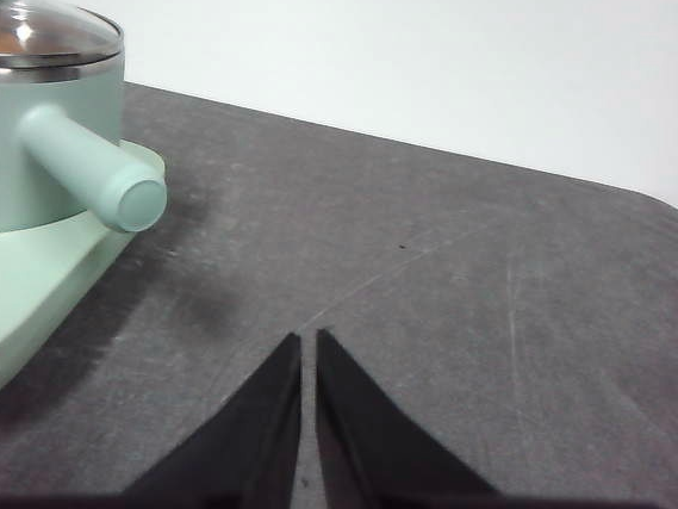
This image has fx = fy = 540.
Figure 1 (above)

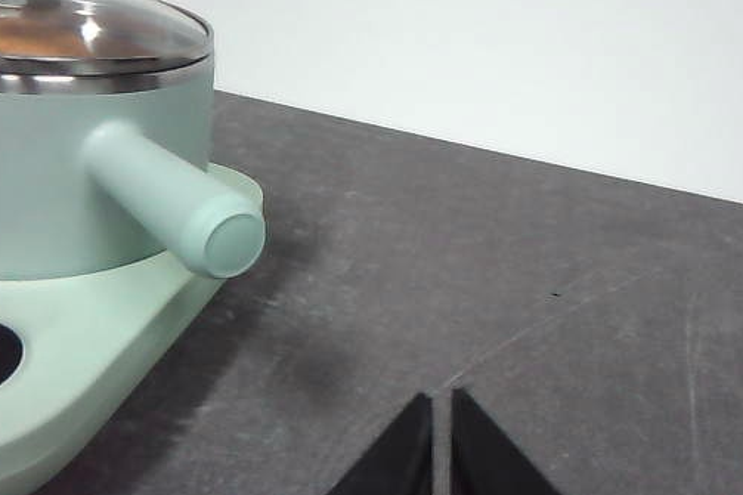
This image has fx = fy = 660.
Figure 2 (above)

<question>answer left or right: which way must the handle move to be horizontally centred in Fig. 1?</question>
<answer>Right.</answer>
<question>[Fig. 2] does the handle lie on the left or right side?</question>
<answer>Left.</answer>
